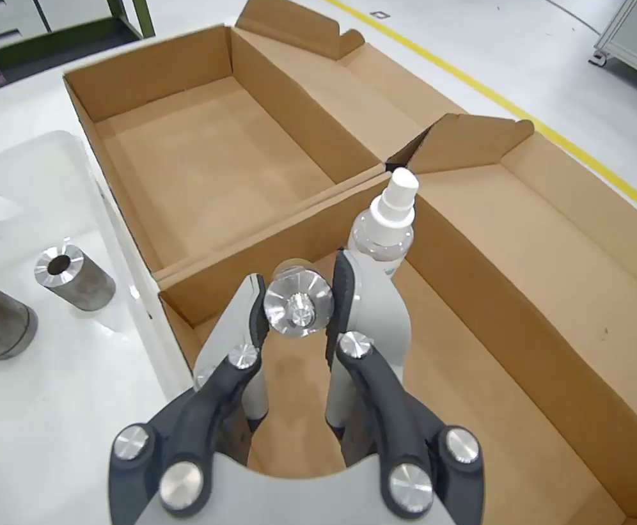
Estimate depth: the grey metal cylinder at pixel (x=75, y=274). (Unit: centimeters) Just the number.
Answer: 22.3
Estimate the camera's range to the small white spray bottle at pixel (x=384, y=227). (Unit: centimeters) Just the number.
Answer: 18.0
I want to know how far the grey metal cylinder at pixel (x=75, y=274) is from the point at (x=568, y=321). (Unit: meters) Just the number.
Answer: 0.367
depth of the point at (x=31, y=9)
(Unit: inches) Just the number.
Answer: 49.9
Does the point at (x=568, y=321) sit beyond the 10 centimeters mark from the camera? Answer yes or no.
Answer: Yes.
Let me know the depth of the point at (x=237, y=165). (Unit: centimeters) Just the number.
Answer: 35.5
